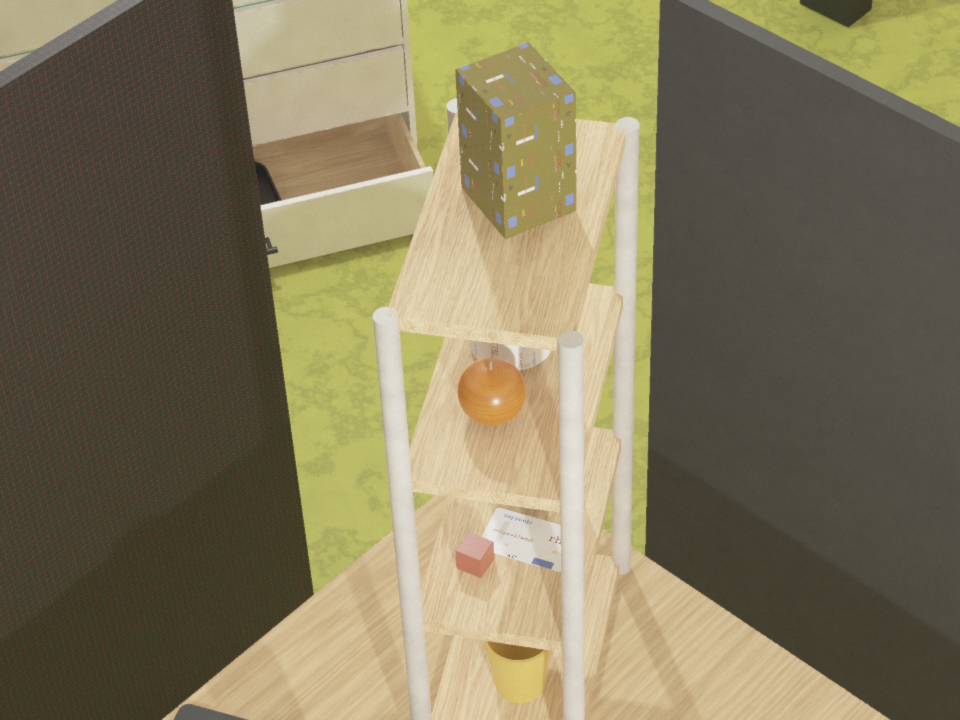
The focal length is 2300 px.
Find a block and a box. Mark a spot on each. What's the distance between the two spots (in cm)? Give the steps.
Block: at (474, 555), depth ≈ 212.9 cm
Box: at (517, 139), depth ≈ 182.2 cm
Offset across the image ≈ 35.8 cm
Depth offset = 212.9 − 182.2 = 30.7 cm
Straight-line distance = √(offset across the image² + depth offset²) = √(35.8² + 30.7²) = 47.2 cm
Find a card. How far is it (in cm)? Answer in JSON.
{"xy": [525, 539], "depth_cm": 217.4}
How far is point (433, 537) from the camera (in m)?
2.456
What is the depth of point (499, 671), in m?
2.244
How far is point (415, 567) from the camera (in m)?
2.048
